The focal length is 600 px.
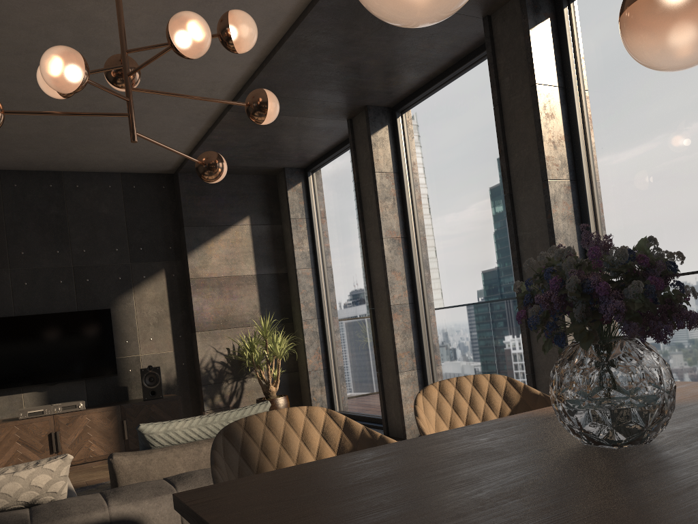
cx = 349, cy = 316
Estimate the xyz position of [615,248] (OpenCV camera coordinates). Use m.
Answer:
(0.45, -0.12, 1.02)

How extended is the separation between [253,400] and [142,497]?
5.12m

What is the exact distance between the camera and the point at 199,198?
271 inches

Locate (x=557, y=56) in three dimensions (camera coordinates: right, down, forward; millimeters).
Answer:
(1325, -1648, 3816)

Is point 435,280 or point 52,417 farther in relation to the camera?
point 52,417

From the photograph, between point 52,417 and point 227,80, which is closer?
point 227,80

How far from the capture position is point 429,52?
14.7 feet

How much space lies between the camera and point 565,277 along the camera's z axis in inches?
41.9

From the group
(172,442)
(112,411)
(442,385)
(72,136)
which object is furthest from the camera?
(112,411)

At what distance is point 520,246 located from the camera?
3.98 meters

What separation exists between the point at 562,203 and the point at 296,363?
4267 mm

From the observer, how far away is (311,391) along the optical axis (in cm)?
701

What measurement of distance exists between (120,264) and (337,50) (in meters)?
3.60

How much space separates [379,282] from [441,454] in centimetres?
439

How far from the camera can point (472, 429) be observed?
141 cm

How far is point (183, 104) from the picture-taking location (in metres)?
5.01

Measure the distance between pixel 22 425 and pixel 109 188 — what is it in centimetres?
265

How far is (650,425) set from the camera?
1.03 m

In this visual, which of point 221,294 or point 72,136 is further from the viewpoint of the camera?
point 221,294

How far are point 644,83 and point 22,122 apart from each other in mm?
4679

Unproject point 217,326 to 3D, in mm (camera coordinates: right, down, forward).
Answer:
(-1505, 105, 6867)

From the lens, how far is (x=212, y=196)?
6957 mm

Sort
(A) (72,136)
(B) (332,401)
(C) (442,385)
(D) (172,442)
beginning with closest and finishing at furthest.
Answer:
(C) (442,385) → (D) (172,442) → (A) (72,136) → (B) (332,401)
